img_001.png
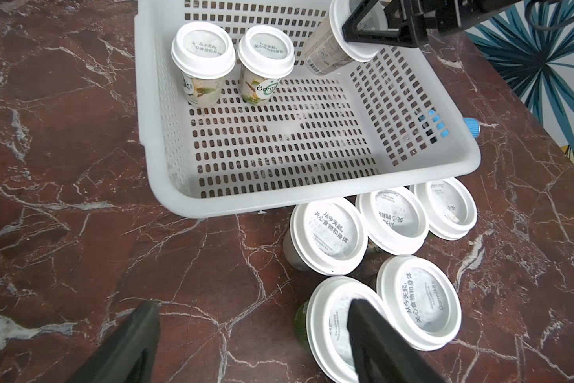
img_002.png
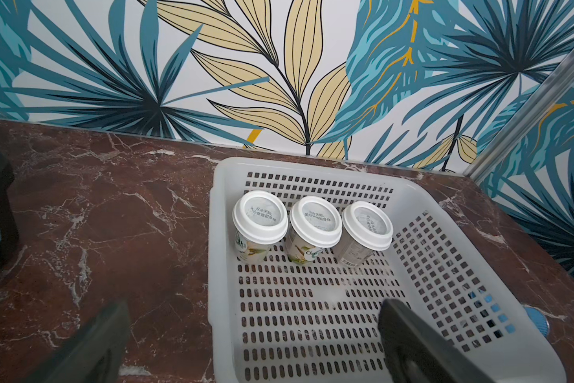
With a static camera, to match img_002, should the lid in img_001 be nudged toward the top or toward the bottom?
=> Toward the bottom.
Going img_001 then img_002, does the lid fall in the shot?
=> Yes.
